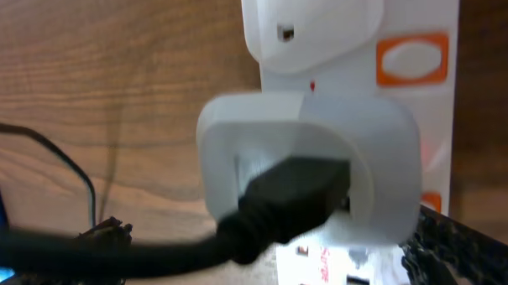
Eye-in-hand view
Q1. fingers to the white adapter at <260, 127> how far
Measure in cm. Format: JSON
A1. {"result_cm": 4.1}

